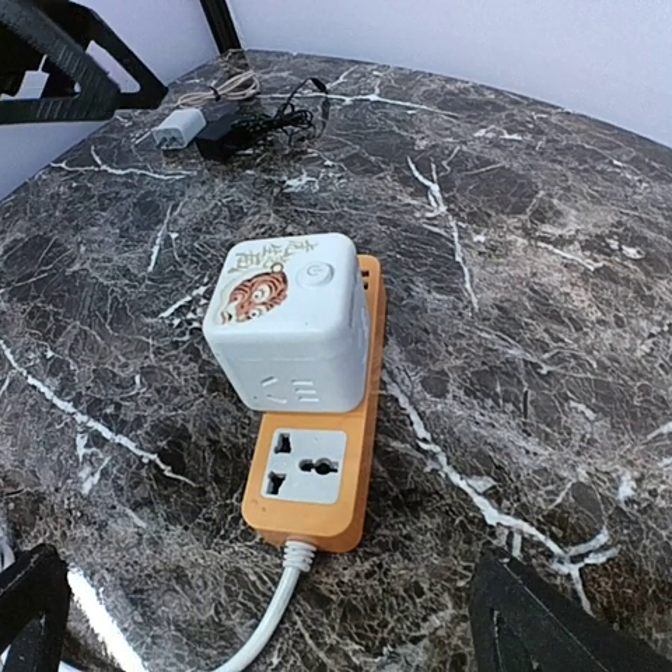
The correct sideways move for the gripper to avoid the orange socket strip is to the left.
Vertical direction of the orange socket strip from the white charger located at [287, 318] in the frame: down
